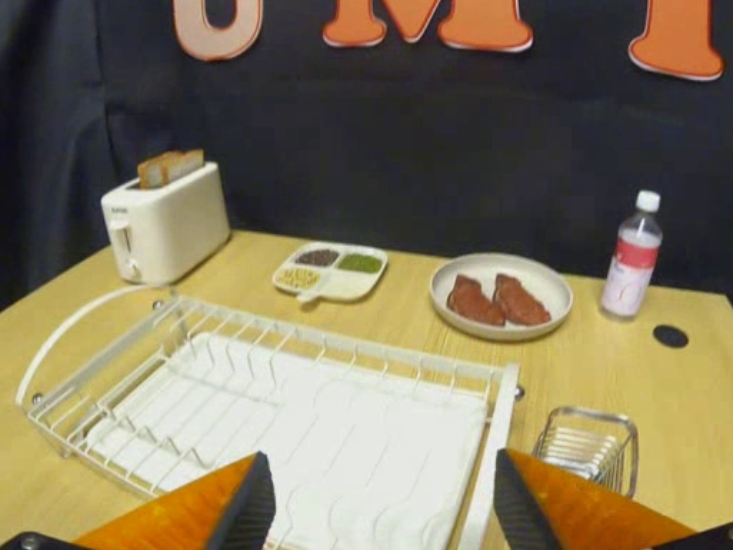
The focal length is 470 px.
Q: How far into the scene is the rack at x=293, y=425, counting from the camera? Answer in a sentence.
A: The distance between the lens and the rack at x=293, y=425 is 0.408 m.
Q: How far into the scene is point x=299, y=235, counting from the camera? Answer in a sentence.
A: The distance between the lens and point x=299, y=235 is 0.961 m.
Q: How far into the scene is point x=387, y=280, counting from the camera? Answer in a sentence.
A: The distance between the lens and point x=387, y=280 is 0.698 m.
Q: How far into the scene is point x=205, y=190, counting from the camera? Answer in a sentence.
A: The distance between the lens and point x=205, y=190 is 0.722 m.
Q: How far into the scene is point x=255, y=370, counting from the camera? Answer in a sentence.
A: The distance between the lens and point x=255, y=370 is 0.483 m.
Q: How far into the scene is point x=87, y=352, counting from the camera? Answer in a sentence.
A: The distance between the lens and point x=87, y=352 is 0.529 m.
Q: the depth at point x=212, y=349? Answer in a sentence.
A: The range from the camera to point x=212, y=349 is 0.517 m.
